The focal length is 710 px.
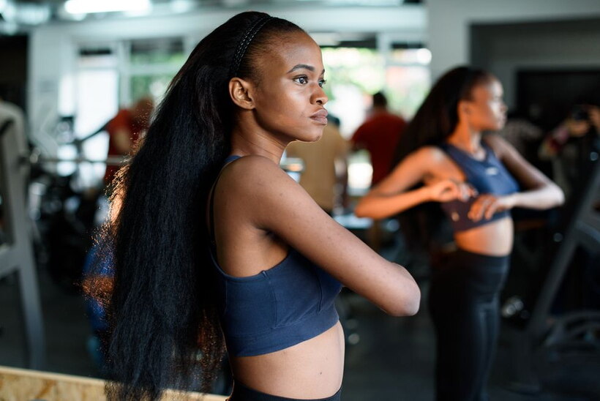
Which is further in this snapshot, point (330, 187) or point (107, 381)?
point (330, 187)

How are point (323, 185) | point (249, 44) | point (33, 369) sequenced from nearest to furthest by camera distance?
point (249, 44) < point (33, 369) < point (323, 185)

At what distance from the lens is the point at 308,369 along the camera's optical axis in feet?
3.92

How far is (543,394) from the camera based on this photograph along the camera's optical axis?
3666 millimetres

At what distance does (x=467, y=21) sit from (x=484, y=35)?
365 millimetres

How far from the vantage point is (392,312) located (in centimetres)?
116

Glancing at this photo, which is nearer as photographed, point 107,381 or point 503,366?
point 107,381

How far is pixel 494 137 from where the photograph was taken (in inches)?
117

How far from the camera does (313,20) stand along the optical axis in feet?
39.4

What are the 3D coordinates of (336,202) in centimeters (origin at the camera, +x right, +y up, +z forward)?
(36, -2, 705)

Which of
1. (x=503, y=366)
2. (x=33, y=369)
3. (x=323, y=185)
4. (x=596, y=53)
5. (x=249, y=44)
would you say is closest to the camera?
(x=249, y=44)

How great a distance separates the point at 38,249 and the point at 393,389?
15.7ft

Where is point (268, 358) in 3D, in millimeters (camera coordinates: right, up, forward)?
(-53, -262, 1176)

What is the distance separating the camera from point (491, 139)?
297cm

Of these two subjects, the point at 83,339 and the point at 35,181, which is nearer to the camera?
the point at 83,339

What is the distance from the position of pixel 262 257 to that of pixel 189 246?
15 cm

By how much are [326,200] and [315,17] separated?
6.98 metres

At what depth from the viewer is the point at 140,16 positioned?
519 inches

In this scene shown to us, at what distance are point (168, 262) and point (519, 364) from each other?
117 inches

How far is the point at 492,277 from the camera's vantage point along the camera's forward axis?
2.57 m

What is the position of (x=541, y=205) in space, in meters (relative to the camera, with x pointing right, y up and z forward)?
(0.96, -0.02, 2.83)

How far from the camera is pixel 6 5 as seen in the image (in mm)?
11047

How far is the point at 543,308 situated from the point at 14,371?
268 cm
